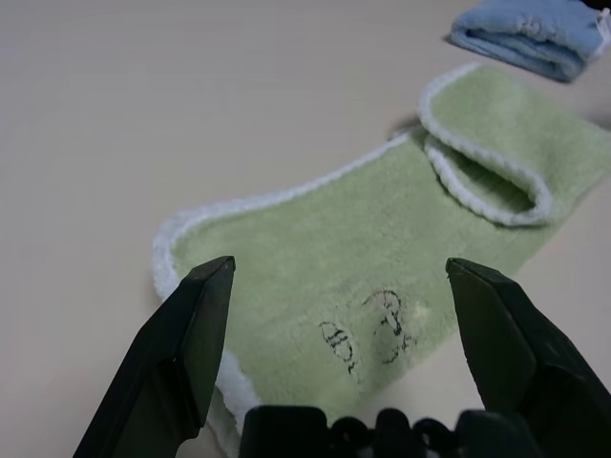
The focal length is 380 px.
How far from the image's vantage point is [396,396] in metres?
0.181

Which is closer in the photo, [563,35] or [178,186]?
[178,186]

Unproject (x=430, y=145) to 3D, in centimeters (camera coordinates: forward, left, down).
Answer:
(26.6, -8.7, -6.3)

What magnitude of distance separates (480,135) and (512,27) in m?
0.270

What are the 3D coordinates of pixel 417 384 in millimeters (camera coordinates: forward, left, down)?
(187, -55, 74)

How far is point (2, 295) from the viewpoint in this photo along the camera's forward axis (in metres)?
0.194

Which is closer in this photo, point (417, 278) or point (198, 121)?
point (417, 278)

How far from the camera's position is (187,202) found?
251mm

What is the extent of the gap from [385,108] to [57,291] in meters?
0.300

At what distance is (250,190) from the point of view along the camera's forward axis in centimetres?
26.5

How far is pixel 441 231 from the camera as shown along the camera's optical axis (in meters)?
0.234

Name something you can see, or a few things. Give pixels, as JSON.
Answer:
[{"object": "stitched drawing", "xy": [368, 329]}]

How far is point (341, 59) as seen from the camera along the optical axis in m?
0.416

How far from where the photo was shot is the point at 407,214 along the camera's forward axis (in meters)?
0.234

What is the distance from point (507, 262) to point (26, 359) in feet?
0.886

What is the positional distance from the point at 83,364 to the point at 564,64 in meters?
0.542

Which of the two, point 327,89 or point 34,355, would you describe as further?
point 327,89

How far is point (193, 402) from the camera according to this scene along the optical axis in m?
0.085
